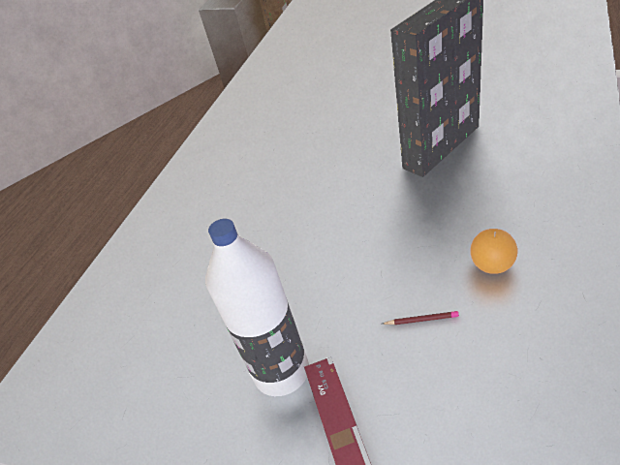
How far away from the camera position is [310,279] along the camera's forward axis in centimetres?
97.0

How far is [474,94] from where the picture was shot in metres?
1.12

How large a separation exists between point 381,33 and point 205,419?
1.22 metres

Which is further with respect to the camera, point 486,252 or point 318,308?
point 318,308

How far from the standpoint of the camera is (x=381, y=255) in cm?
97.9

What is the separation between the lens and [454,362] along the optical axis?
79.9cm

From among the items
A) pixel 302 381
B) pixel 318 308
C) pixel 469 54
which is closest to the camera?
pixel 302 381

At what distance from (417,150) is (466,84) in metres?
0.17

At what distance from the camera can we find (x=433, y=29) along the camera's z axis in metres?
0.93

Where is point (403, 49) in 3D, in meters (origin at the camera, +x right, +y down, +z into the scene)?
(0.162, -0.316, 0.937)

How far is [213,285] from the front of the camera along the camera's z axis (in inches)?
26.20

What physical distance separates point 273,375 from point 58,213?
229.8 centimetres

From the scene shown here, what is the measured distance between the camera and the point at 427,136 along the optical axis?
1.05 meters

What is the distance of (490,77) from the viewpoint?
1.33 meters

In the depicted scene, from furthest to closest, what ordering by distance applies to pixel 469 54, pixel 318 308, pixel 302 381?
1. pixel 469 54
2. pixel 318 308
3. pixel 302 381

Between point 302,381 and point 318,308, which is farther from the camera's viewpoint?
point 318,308

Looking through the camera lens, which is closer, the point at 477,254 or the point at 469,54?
the point at 477,254

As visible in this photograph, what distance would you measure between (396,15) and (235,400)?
1.30 metres

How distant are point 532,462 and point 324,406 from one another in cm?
27.9

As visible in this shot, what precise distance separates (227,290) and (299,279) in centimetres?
32.9

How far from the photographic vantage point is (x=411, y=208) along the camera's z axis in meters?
1.05

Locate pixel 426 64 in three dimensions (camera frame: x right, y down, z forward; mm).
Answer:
(207, -297, 955)

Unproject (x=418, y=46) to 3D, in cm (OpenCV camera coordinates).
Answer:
(18.3, -31.6, 91.5)
